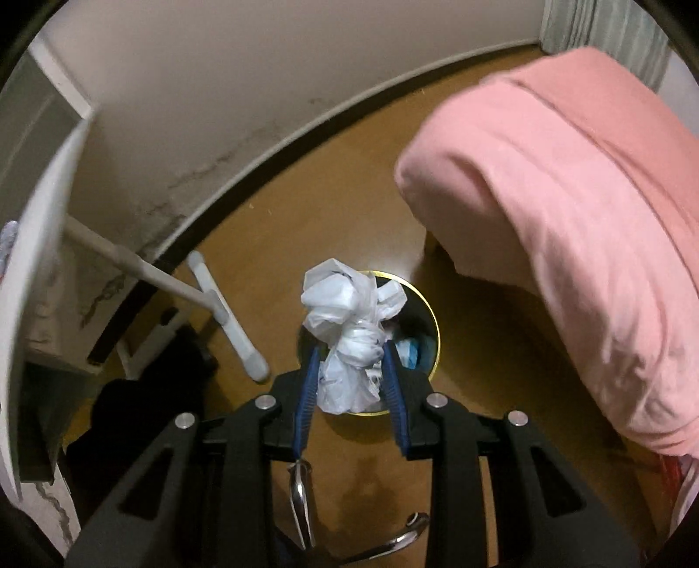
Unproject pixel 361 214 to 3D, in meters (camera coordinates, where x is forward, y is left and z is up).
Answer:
(0.784, -0.032, 0.219)

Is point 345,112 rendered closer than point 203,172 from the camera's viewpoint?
No

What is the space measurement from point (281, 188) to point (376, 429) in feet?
2.628

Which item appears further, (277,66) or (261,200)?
(261,200)

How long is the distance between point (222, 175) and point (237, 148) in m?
0.101

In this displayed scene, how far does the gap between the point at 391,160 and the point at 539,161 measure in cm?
63.6

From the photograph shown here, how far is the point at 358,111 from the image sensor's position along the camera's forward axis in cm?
89.3

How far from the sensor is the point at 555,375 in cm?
54.3

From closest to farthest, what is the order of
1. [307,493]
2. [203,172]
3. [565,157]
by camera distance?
[565,157]
[307,493]
[203,172]

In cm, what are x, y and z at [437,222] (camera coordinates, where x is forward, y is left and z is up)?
(36.9, -12.6, 9.5)

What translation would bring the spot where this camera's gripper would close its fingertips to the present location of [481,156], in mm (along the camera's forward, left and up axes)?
(140, -156, 194)

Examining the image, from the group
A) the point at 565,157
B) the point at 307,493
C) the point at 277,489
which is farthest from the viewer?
the point at 277,489

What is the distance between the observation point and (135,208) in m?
0.575

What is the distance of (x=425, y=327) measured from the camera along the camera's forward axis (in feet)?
1.569

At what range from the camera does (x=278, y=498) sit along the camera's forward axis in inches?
21.88

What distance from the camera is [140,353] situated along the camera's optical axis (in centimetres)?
59.5

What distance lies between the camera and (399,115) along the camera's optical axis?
927 mm

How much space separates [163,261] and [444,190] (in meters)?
0.908

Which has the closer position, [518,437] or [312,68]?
[518,437]

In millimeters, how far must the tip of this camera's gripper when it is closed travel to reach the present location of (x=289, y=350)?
591

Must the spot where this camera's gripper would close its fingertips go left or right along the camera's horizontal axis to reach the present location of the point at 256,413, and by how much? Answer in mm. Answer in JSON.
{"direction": "left", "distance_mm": 29}

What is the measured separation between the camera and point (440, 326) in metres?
0.647

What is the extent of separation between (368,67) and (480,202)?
0.851m

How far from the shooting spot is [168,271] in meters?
0.818

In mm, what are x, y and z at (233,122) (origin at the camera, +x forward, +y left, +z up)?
(621, 342, 483)

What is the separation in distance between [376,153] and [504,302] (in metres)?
0.646

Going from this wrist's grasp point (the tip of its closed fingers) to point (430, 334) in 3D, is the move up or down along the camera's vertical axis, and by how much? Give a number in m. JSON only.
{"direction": "down", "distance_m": 0.045}
